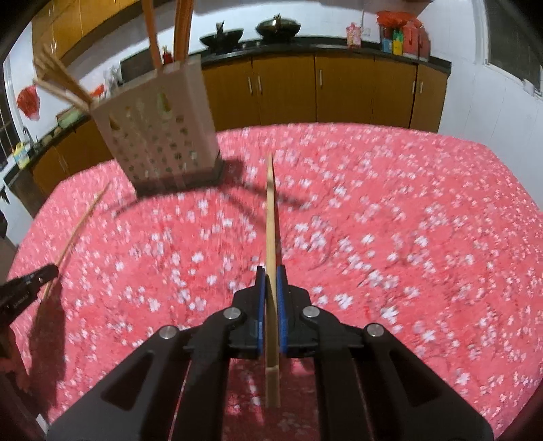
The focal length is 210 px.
camera to the point at (x=211, y=288) distance pls
Answer in inches. Tell me briefly. -> It's 5.8 inches away.
Does the point at (x=171, y=194) sit beyond the 5 inches mark from the camera? -> yes
I'd like the distance from the camera to the point at (x=157, y=362). Answer in inches. Tell me briefly. -> I'd estimate 1.8 inches.
